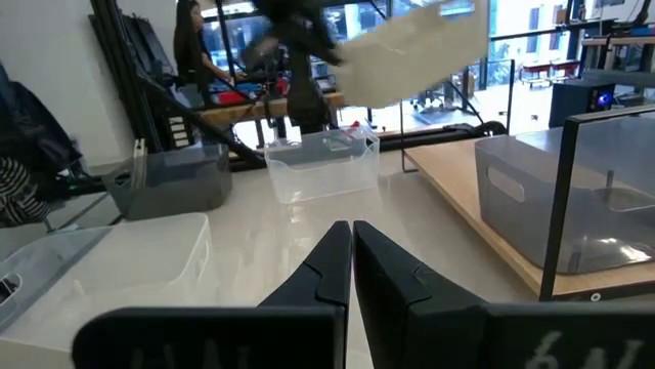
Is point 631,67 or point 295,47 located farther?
point 631,67

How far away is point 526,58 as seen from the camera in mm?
3430

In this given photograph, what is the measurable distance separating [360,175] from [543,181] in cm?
35.3

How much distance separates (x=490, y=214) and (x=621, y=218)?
0.123 m

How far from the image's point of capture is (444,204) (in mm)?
509

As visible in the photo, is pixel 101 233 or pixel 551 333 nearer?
pixel 551 333

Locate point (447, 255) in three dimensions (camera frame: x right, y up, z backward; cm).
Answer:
(14.1, -8.2, -39.1)

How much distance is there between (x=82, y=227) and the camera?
60.7cm

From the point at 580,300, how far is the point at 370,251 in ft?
0.854

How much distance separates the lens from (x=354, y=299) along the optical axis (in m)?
0.344

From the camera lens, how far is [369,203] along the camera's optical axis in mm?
546

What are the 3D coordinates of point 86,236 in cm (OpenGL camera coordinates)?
(-29.9, -6.3, -41.2)

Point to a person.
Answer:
[195, 51]

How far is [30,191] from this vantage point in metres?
0.725

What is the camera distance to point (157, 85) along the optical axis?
2.439ft

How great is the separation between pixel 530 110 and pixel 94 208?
3833 millimetres

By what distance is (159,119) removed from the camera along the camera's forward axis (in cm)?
79.3

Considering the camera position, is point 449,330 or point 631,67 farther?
point 631,67
